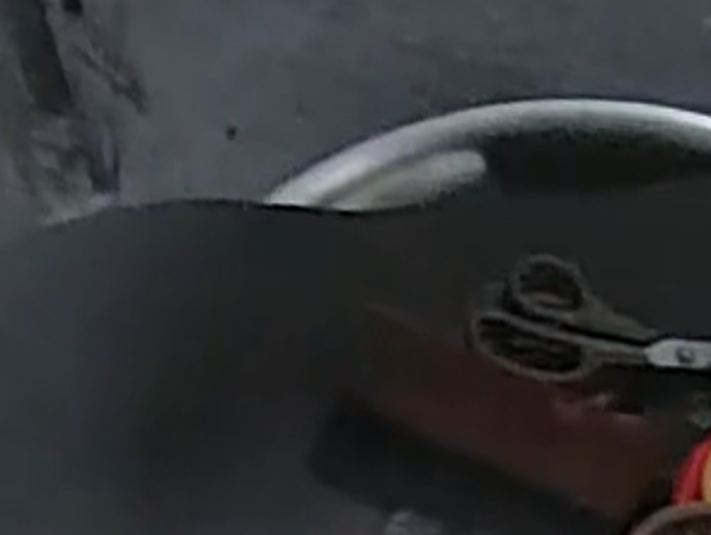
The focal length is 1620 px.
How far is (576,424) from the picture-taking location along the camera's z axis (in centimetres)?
76.1

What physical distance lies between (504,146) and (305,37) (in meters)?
0.594

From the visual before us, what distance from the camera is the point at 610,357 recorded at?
0.810m

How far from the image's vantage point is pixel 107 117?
1358mm

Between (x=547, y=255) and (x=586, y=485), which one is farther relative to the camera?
(x=547, y=255)

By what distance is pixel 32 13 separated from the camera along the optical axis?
1.188 metres

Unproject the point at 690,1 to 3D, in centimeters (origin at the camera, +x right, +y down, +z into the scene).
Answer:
(28.6, -22.8, 136.8)

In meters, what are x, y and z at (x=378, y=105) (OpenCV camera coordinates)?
(0.021, -0.146, 1.468)

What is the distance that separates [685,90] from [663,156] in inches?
21.54

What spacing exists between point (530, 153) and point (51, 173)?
0.517 meters

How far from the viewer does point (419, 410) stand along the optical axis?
779mm

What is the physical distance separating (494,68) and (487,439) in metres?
0.712

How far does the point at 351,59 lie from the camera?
1.461 metres

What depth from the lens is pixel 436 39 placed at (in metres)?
1.444

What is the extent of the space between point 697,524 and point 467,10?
2.557ft

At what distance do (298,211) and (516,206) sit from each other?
0.120 m

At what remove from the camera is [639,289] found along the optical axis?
86.2cm

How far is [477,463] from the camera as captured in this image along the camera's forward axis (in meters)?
0.773

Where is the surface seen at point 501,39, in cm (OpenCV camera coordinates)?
(12.9, -20.0, 142.5)

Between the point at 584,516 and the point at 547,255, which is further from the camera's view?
the point at 547,255
